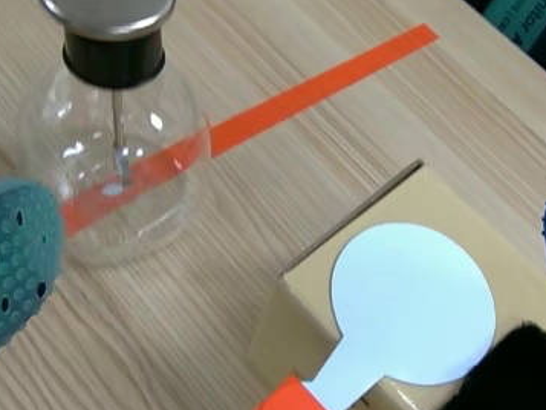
camera to the spot at (221, 253) distance pls
Measure in cm. Answer: 35.8
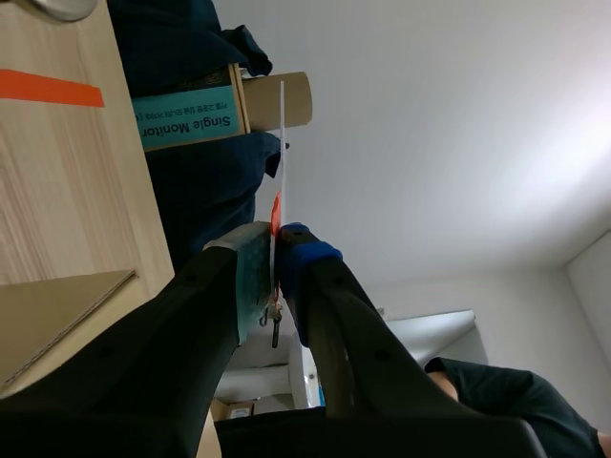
camera to the spot at (338, 240) distance pls
Measure in cm. Answer: 186.4
